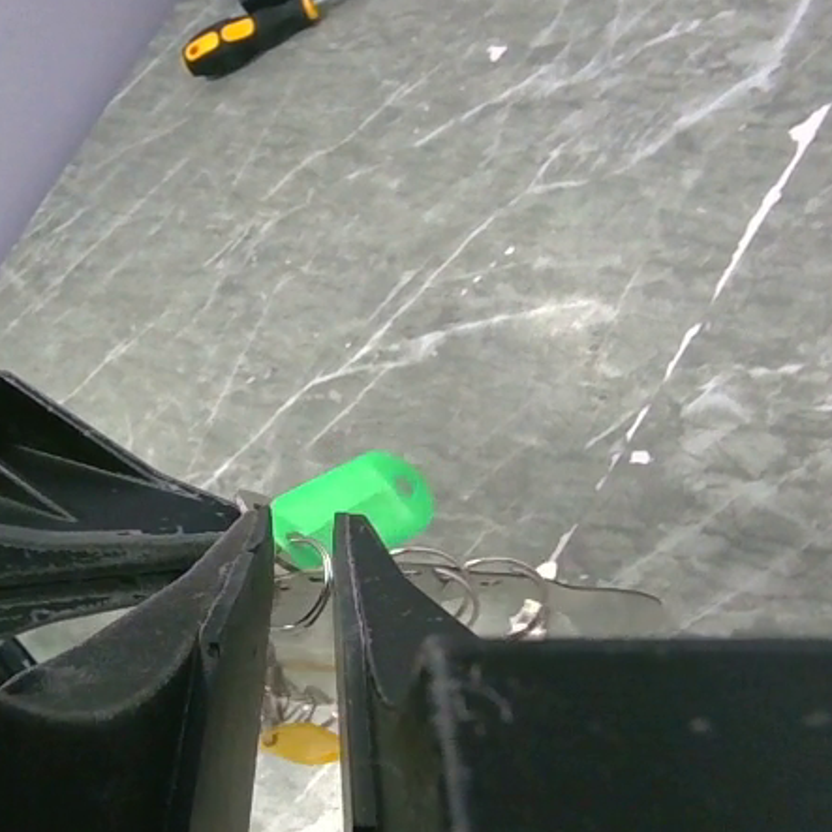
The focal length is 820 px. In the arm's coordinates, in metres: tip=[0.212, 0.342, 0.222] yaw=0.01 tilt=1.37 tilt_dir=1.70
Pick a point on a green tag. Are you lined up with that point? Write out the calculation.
Green tag: pixel (372, 489)
Spot straight below the gripper: (603, 694)
Error right in the image ≈ -0.004 m
Error up in the image ≈ 0.022 m
Image right, in the arm's axes = (cos(yaw), sin(yaw)) = (cos(0.01), sin(0.01)) = (1.000, 0.010)
Image up, in the arm's axes = (-sin(yaw), cos(yaw)) = (-0.010, 1.000)
Move = error right * image right + error up * image up = -0.004 * (1.000, 0.010) + 0.022 * (-0.010, 1.000) = (-0.004, 0.022) m
Goal = tip + move = (0.212, 0.342) + (-0.004, 0.022) = (0.208, 0.364) m
Length of the move = sqrt((-0.004)^2 + 0.022^2) = 0.022 m
Lined up (within 0.02 m)? 0.022 >= 0.02, so no
